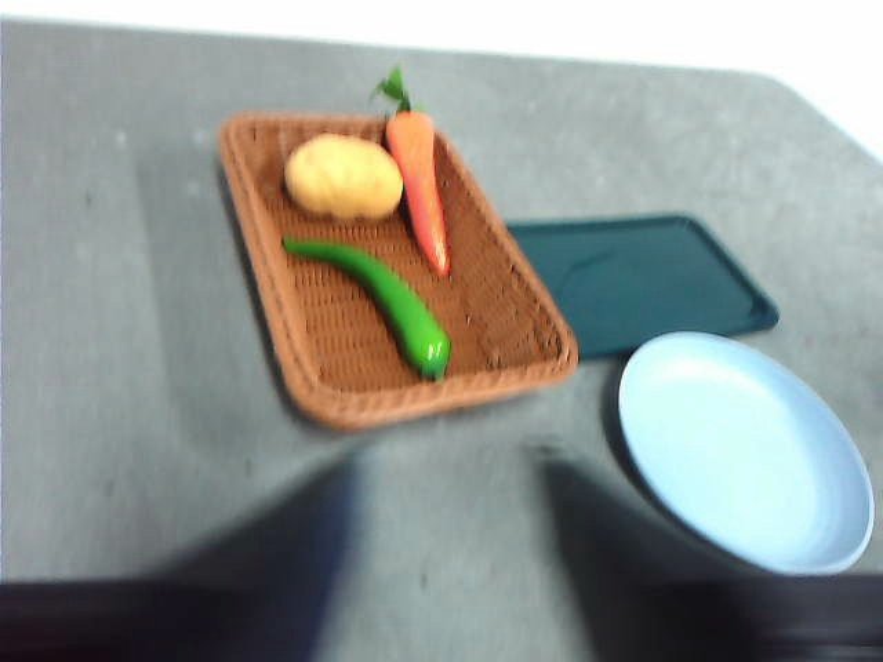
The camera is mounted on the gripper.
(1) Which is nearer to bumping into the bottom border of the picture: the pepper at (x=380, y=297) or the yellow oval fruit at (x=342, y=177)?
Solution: the pepper
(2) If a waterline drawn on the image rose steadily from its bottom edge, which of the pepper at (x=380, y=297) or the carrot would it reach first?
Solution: the pepper
